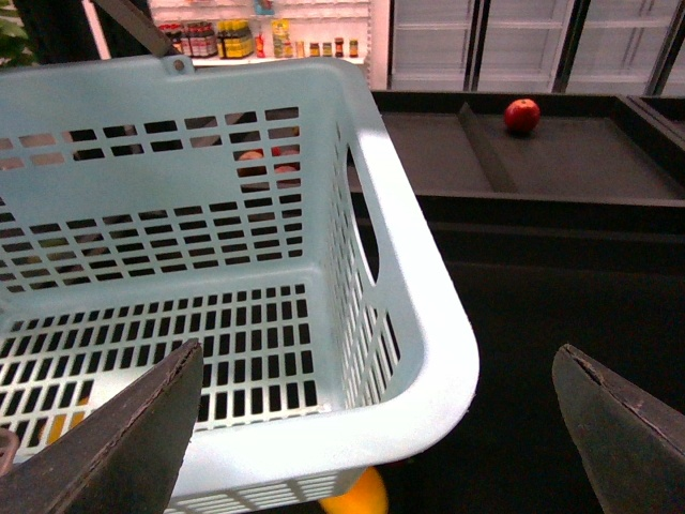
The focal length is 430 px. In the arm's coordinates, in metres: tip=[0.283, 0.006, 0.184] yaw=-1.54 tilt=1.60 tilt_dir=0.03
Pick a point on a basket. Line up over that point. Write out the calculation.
Basket: at (146, 240)
Spot straight below the gripper: (375, 464)
Error right in the picture ≈ -0.185 m
Error up in the picture ≈ 0.261 m
Picture right, in the arm's axes = (cos(yaw), sin(yaw)) = (cos(-1.54), sin(-1.54)) = (0.031, -1.000)
Picture up, in the arm's axes = (-sin(yaw), cos(yaw)) = (1.000, 0.031)
Move = error right × picture right + error up × picture up = -0.185 × (0.031, -1.000) + 0.261 × (1.000, 0.031) = (0.255, 0.193) m
New position = tip + move = (0.283, 0.006) + (0.255, 0.193) = (0.538, 0.199) m
Distance to move = √(0.255² + 0.193²) = 0.320 m
Lined up before moving (within 0.02 m)? 0.320 ≥ 0.02, so no
